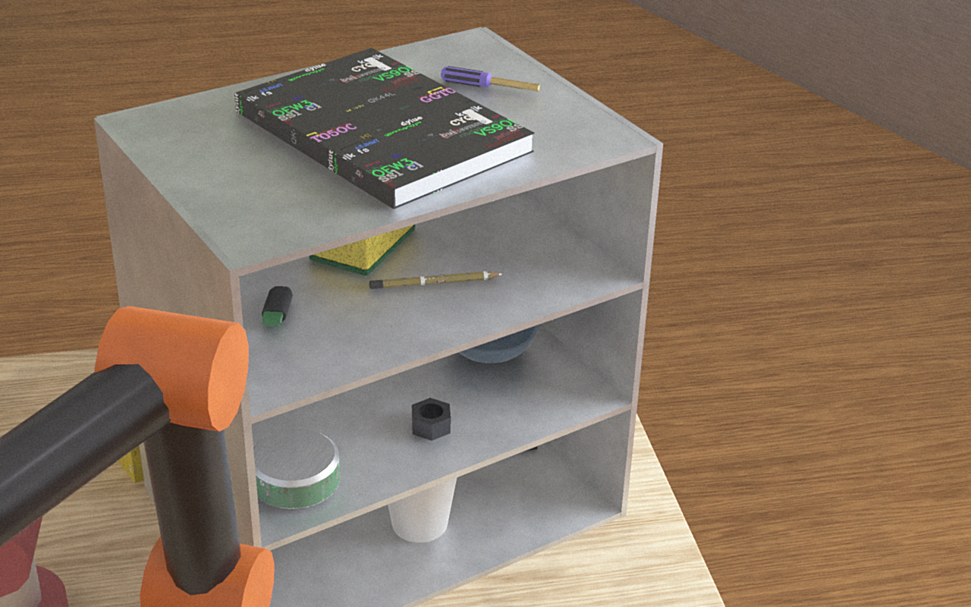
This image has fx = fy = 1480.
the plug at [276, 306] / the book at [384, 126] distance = 0.2 metres.
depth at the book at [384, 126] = 1.3 metres.
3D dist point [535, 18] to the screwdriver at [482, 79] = 3.2 metres.
